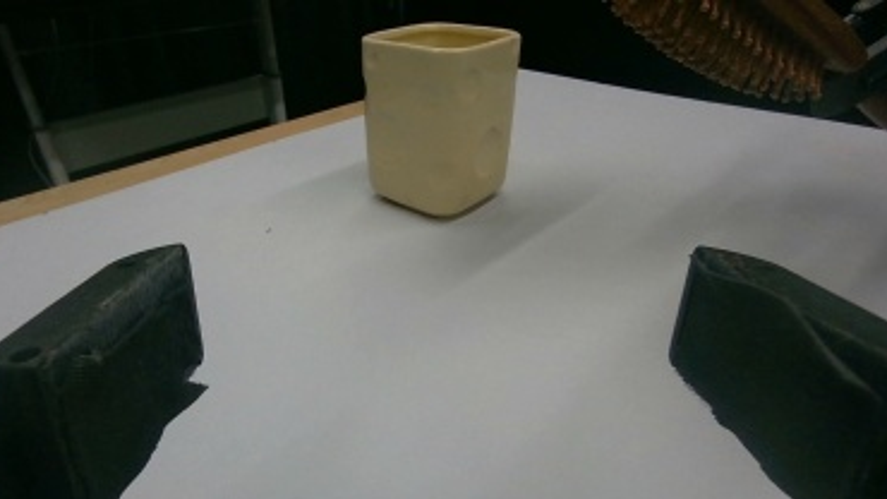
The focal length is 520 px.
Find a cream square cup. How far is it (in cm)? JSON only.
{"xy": [437, 65], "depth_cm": 29.6}
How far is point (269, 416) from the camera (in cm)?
21.8
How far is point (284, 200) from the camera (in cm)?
39.3
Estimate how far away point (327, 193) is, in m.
0.402
